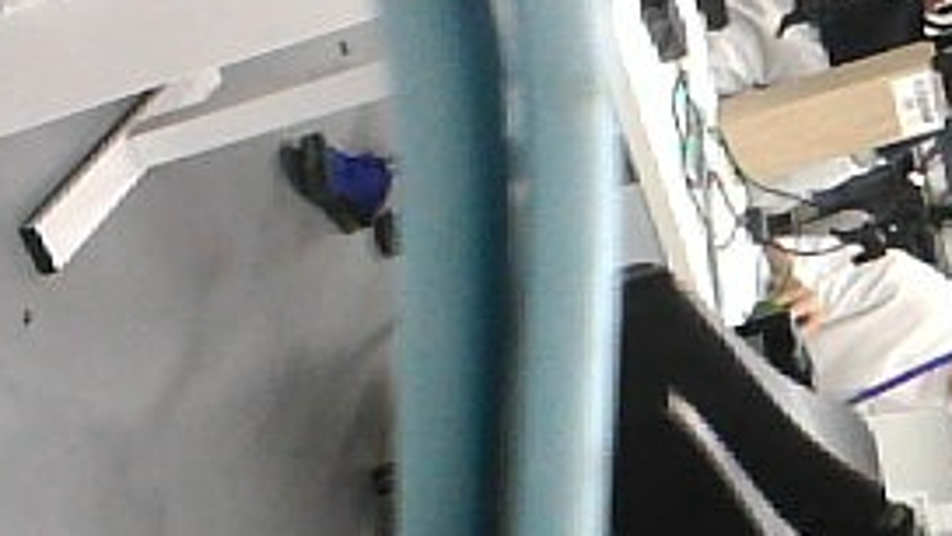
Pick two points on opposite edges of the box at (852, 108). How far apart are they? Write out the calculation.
Real size ≈ 26.3 cm
Endpoints: (730, 144), (938, 84)
Size in the image = sqrt((938 - 730)^2 + (144 - 84)^2) = 216 px
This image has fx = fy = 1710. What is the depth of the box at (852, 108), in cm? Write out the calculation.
Depth = focal length * real size / size in the image = 1710 * 26.3 / 216 = 208.2 cm
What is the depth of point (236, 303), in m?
2.312
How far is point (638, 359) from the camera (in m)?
0.315
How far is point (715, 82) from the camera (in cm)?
208.4
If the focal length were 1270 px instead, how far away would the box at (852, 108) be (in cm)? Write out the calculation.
Depth = focal length * real size / size in the image = 1270 * 26.3 / 216 = 154.6 cm
